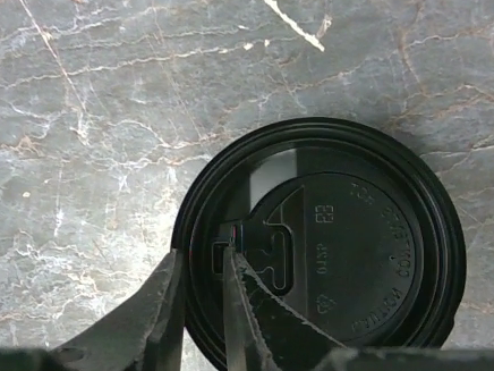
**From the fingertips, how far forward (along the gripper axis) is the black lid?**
Around 0.022 m to go.

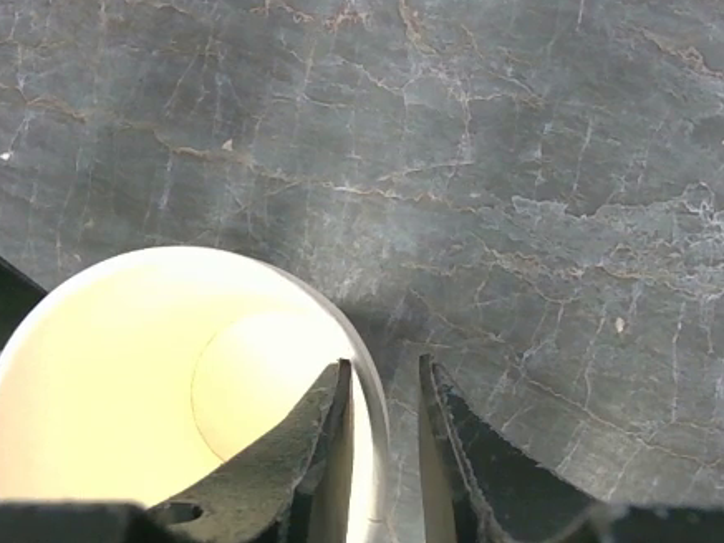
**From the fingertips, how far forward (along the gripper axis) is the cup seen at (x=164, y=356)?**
Around 0.031 m to go.

